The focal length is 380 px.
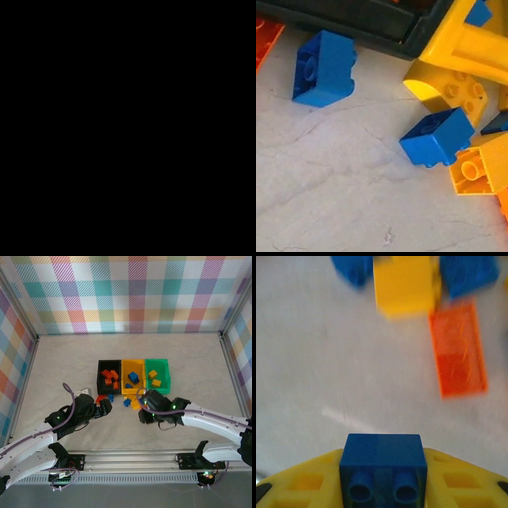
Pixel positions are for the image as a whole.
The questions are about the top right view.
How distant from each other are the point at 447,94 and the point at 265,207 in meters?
0.133

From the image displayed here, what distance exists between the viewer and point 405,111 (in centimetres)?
25.5

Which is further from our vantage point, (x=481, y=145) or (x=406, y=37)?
(x=481, y=145)

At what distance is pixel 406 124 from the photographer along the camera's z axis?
10.01 inches

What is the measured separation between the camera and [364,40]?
20.7cm

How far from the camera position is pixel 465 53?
0.238 m

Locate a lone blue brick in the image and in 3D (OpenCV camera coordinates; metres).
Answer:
[324,66], at (-0.029, -0.029, 0.189)

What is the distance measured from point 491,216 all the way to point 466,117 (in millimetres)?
87

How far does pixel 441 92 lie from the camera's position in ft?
0.820

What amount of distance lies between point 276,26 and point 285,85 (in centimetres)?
3.5

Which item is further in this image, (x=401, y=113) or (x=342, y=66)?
(x=401, y=113)

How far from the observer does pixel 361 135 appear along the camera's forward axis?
0.761 ft

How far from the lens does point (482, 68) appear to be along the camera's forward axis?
0.250 metres

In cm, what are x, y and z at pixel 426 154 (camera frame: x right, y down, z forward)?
(2.6, 1.8, 23.8)

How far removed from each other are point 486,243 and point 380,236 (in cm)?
9.2

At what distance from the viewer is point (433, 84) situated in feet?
0.816

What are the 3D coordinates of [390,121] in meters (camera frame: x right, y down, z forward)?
(0.005, -0.003, 0.247)
